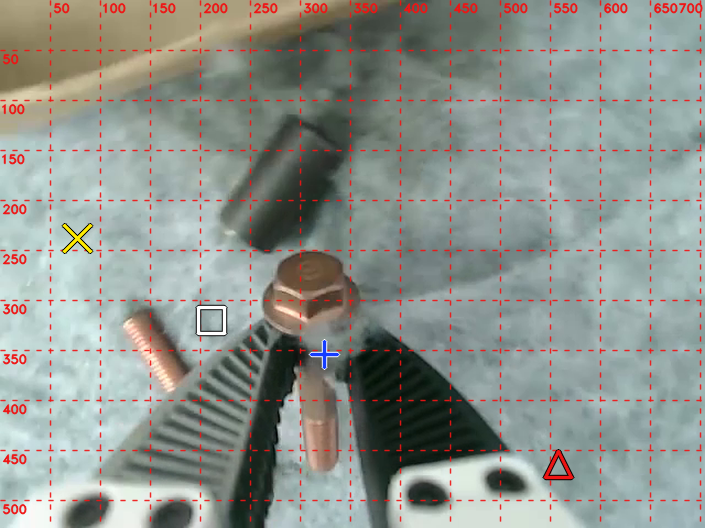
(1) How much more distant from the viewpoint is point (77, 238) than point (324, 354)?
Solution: 4.4 cm
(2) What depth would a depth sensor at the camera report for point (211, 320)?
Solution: 15.7 cm
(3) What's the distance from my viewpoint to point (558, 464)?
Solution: 16.2 cm
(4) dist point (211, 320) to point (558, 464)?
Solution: 12.1 cm
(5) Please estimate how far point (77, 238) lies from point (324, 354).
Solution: 9.5 cm
